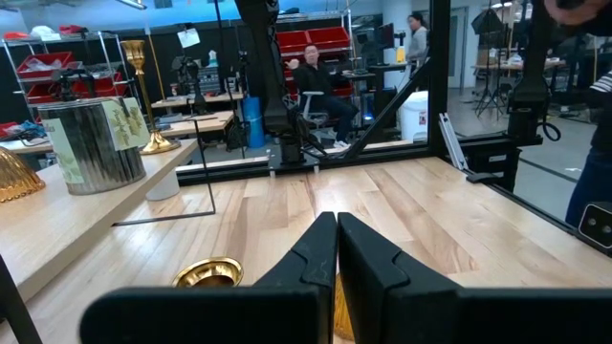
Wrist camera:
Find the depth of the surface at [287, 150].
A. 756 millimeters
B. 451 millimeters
A. 756 millimeters
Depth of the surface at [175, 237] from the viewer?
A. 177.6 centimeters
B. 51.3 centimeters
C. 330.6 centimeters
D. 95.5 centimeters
B. 51.3 centimeters
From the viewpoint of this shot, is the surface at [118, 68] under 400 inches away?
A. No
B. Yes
B. Yes
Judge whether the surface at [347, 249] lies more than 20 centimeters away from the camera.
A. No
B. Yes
A. No
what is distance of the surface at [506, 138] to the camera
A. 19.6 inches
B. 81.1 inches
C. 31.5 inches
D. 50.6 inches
C. 31.5 inches
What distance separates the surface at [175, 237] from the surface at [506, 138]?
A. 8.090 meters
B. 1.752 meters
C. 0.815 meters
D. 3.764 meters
C. 0.815 meters
